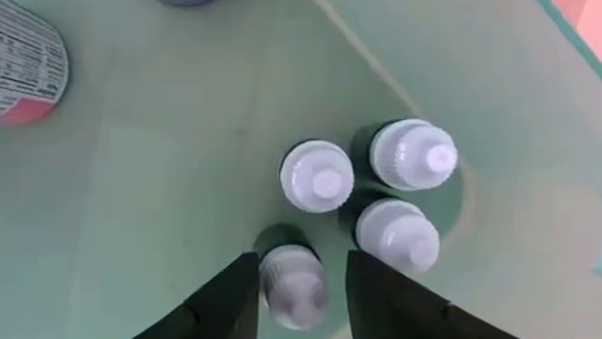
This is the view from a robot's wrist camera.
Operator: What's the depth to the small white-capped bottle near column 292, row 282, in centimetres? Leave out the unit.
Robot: 9.6
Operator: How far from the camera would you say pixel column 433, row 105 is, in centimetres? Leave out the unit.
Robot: 13.6
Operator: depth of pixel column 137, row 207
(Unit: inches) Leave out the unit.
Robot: 5.2
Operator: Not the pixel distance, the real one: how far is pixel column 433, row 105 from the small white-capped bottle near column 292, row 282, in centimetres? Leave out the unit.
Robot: 7.5
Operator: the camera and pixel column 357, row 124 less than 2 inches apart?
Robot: No.
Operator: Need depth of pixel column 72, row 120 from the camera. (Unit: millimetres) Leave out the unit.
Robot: 128
